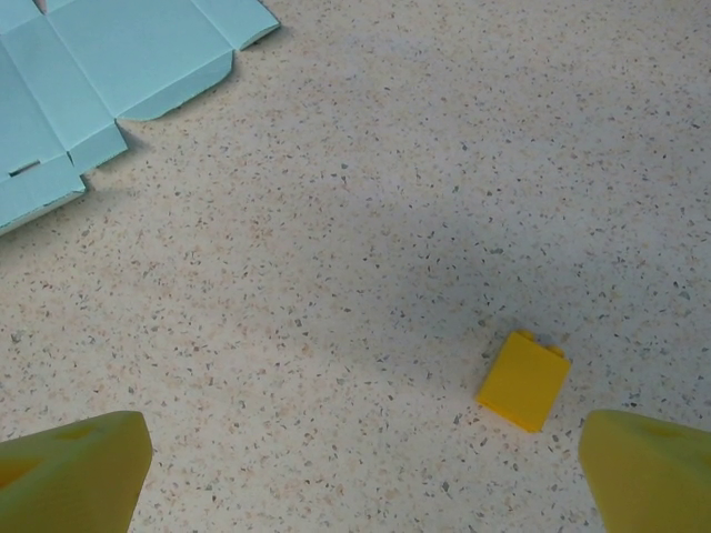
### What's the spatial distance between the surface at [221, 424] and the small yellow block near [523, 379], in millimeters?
155 mm

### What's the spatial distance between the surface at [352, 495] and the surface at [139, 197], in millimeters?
224 mm

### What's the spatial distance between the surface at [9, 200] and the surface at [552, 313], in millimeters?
353 mm

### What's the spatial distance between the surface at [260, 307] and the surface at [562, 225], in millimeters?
182 mm

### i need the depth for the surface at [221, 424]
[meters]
0.226 m

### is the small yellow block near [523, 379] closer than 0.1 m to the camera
no

